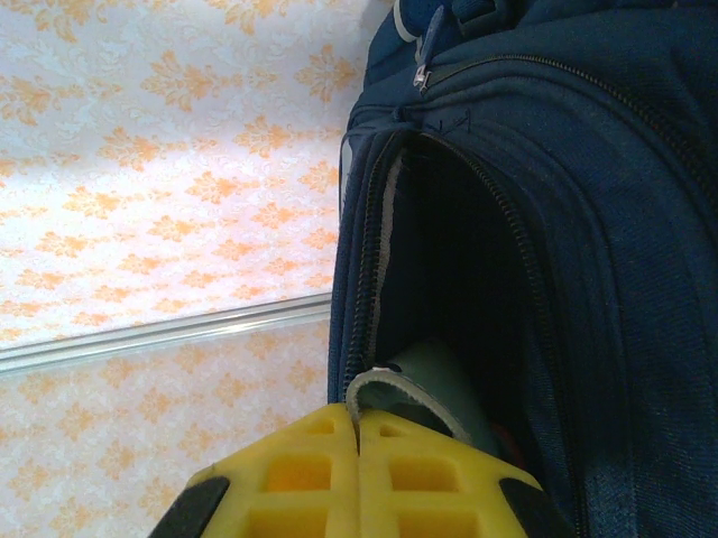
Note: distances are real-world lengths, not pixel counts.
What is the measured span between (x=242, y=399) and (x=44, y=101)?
0.542 metres

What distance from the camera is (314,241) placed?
638 millimetres

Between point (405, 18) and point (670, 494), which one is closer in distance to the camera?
point (670, 494)

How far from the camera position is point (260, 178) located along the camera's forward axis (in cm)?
48.7

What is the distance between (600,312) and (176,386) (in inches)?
30.34

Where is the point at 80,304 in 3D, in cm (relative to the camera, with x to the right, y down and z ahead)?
(-41.5, 5.7, 63.7)

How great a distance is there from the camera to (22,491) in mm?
653

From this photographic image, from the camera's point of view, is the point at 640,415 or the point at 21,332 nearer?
the point at 640,415

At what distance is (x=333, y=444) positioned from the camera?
0.241 feet

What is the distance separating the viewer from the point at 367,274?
0.329 feet

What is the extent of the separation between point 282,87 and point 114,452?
2.078ft

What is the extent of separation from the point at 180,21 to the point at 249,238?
312 millimetres

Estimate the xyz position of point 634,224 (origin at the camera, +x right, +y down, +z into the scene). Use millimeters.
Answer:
(59, -9, 94)

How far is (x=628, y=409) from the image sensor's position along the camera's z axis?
9.1cm

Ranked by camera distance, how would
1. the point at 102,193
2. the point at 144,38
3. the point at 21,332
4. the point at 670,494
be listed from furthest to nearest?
1. the point at 21,332
2. the point at 102,193
3. the point at 144,38
4. the point at 670,494

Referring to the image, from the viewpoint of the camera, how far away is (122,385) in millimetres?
733

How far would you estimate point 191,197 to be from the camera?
0.488 meters
